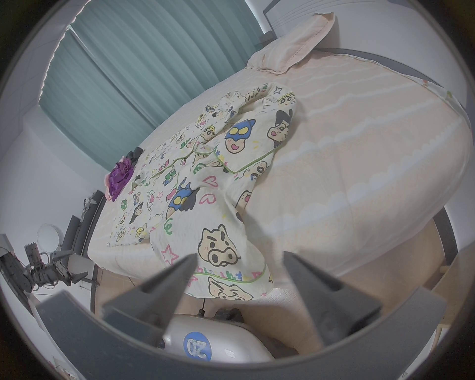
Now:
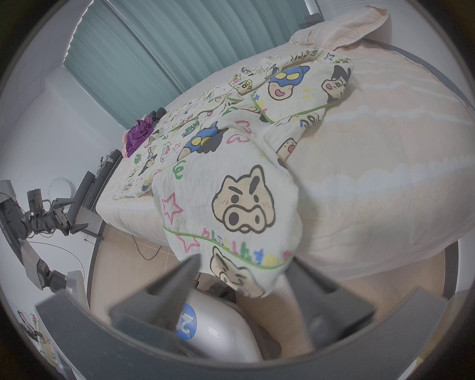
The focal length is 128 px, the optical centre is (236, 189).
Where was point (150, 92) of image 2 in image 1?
[125, 130]
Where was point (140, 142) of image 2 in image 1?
[123, 185]
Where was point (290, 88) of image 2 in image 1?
[243, 142]
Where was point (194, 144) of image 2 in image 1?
[176, 203]
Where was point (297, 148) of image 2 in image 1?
[252, 197]
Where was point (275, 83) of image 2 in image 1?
[230, 139]
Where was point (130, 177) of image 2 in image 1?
[121, 224]
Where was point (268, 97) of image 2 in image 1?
[226, 152]
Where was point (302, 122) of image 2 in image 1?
[252, 176]
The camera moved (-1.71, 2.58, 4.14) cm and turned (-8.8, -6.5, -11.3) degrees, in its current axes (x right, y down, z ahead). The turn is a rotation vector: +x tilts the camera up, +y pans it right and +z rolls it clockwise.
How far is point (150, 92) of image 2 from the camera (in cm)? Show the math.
In image 1: (125, 130)
Lens distortion: too large to triangulate
Depth by eye: about 136.1 cm
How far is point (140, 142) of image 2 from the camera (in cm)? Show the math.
In image 1: (123, 185)
Lens distortion: too large to triangulate
Depth by eye: about 55.7 cm
